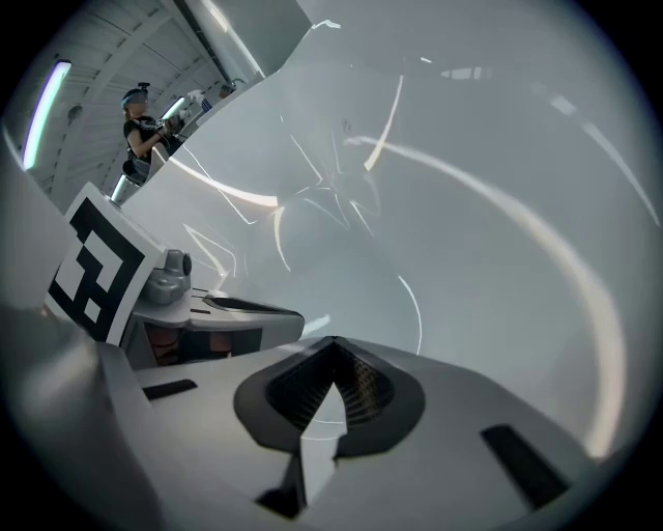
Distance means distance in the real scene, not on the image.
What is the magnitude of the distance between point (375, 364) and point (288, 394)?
1.78 inches

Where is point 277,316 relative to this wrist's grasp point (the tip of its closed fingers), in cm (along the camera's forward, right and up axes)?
(1.9, -4.1, 0.7)

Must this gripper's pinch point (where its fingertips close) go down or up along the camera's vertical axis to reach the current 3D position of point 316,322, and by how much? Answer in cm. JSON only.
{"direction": "down", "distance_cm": 6.6}

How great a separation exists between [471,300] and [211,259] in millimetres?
731

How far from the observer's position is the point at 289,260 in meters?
0.434

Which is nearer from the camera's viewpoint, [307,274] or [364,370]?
[364,370]

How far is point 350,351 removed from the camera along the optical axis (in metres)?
0.083

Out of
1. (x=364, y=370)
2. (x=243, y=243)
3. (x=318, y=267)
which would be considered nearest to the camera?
(x=364, y=370)

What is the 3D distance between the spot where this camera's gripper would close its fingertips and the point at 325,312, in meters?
0.207

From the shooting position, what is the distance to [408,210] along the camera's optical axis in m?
0.195

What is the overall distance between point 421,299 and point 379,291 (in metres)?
0.077

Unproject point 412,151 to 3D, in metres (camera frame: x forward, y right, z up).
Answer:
(0.150, 0.094, 0.131)

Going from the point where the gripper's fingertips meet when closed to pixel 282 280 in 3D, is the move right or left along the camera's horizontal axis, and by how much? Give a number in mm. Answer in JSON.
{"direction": "left", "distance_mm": 129}

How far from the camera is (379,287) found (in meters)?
0.267

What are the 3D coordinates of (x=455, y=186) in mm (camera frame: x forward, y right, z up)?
(120, 119, 75)

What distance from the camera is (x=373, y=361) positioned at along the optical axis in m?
0.071

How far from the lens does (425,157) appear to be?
138 millimetres

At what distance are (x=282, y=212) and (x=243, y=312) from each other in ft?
1.889

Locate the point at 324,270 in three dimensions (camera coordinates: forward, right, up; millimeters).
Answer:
(362, -19, -17)

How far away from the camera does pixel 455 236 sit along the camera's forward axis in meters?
0.136

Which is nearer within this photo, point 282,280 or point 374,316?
point 374,316

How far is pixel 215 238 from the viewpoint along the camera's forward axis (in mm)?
568

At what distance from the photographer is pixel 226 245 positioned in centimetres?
56.3

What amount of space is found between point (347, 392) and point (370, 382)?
0.030m

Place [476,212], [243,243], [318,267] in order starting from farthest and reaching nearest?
[243,243] > [318,267] > [476,212]

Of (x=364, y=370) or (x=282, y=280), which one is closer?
(x=364, y=370)

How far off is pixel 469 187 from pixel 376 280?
7.95 inches
